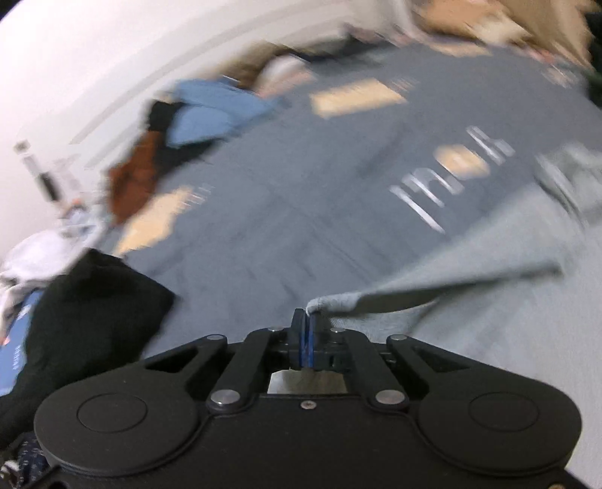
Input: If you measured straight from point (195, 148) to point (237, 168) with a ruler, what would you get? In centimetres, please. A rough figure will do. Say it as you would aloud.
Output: twenty-six centimetres
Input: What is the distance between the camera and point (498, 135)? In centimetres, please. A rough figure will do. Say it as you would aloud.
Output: thirty-two centimetres
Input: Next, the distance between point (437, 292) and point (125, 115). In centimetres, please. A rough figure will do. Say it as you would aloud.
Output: one hundred fifty-two centimetres
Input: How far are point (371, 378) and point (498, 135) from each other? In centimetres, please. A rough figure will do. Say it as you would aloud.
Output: forty-one centimetres
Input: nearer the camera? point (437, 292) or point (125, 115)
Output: point (437, 292)
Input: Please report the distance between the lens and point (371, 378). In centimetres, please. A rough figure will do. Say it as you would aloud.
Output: seven centimetres
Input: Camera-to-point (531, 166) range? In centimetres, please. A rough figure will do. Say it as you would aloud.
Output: twenty-six centimetres
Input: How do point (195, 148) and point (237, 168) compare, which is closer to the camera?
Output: point (237, 168)
